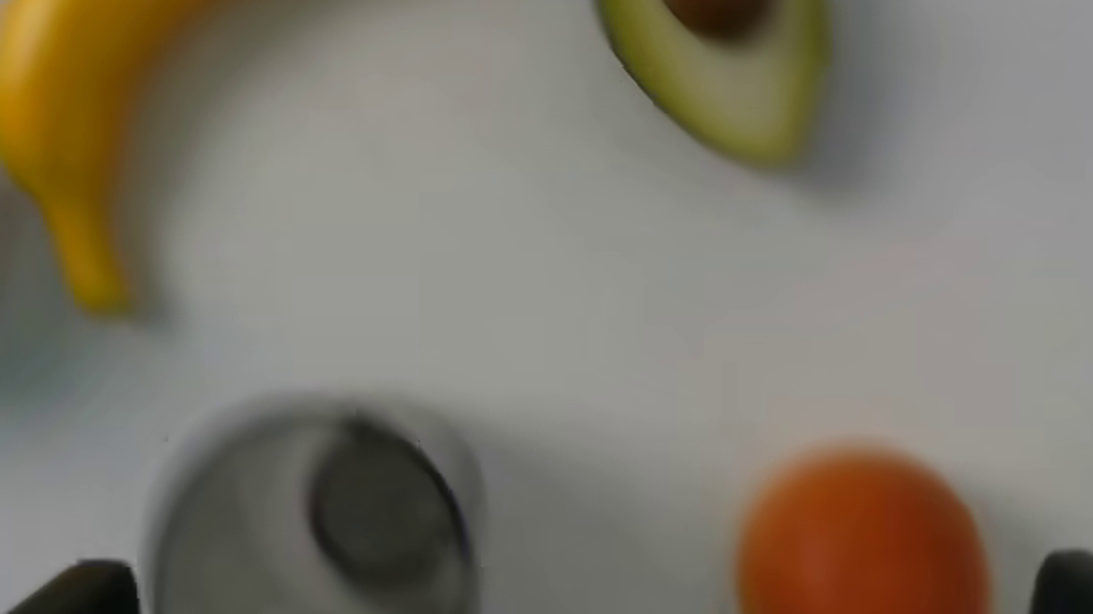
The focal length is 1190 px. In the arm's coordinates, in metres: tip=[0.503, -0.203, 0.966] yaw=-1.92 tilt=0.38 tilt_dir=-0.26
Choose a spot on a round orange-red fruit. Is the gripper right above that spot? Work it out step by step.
Round orange-red fruit: at (863, 568)
Spot straight below the gripper: (555, 373)
Error right in the image ≈ 0.080 m
Error up in the image ≈ -0.045 m
Image right, in the arm's axes = (cos(yaw), sin(yaw)) = (cos(-1.92), sin(-1.92)) = (-0.342, -0.940)
Image up, in the arm's axes = (-sin(yaw), cos(yaw)) = (0.940, -0.342)
Move = error right * image right + error up * image up = 0.080 * (-0.342, -0.940) + (-0.045) * (0.940, -0.342) = (-0.070, -0.060) m
New position = tip + move = (0.503, -0.203) + (-0.070, -0.060) = (0.433, -0.263) m
Length of the move = sqrt((-0.070)^2 + (-0.060)^2) = 0.092 m
Lined up (within 0.02 m)? 0.092 >= 0.02, so no
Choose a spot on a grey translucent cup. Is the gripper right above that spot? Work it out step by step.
Grey translucent cup: at (317, 568)
Spot straight below the gripper: (555, 373)
Error right in the image ≈ -0.060 m
Error up in the image ≈ -0.043 m
Image right, in the arm's axes = (cos(yaw), sin(yaw)) = (cos(-1.92), sin(-1.92)) = (-0.342, -0.940)
Image up, in the arm's axes = (-sin(yaw), cos(yaw)) = (0.940, -0.342)
Move = error right * image right + error up * image up = -0.060 * (-0.342, -0.940) + (-0.043) * (0.940, -0.342) = (-0.020, 0.071) m
New position = tip + move = (0.503, -0.203) + (-0.020, 0.071) = (0.483, -0.132) m
Length of the move = sqrt((-0.020)^2 + 0.071^2) = 0.074 m
Lined up (within 0.02 m)? 0.074 >= 0.02, so no
